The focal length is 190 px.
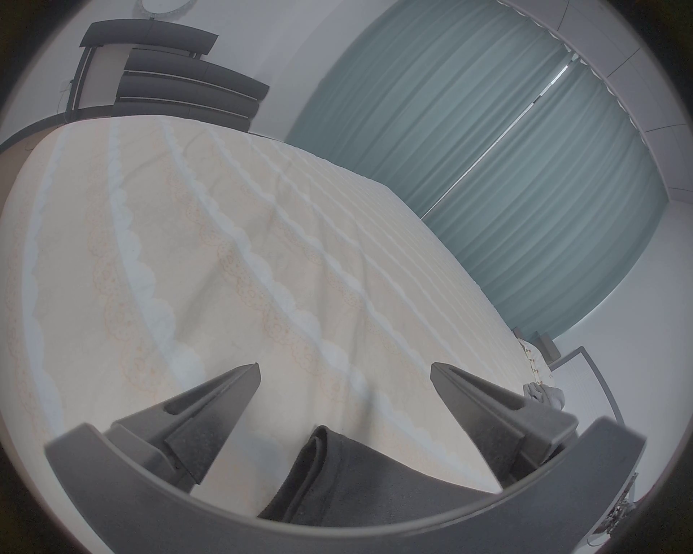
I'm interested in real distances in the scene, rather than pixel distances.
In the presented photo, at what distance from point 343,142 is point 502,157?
1.326 m

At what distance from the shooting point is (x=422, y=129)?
3.809ft

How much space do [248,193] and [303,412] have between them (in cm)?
21.0

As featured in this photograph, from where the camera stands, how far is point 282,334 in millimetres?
113

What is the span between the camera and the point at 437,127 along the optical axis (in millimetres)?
1103

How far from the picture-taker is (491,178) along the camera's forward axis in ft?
3.498

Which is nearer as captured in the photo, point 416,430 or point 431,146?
point 416,430

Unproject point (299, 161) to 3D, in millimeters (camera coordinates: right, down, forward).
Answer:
(-104, -259, 368)

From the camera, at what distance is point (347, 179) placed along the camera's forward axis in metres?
0.541

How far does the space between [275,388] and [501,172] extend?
5.632ft

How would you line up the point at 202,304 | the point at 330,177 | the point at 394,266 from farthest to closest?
the point at 330,177 > the point at 394,266 > the point at 202,304

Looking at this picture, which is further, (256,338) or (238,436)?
(256,338)

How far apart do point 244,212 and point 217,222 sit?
3.3 centimetres

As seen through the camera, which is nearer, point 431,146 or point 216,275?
point 216,275

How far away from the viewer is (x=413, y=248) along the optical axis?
45.9 cm

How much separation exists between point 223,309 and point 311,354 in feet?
0.202

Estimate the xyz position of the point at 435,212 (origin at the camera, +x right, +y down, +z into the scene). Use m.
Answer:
(0.704, -0.512, 1.348)

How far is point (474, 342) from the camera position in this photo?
0.336m

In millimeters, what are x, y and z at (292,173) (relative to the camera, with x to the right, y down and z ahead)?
(-94, -183, 295)

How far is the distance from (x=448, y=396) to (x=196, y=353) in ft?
0.414

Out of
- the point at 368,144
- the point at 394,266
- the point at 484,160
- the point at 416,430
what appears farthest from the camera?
the point at 368,144

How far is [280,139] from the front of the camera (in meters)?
1.661

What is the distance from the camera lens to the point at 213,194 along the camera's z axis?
14.5cm
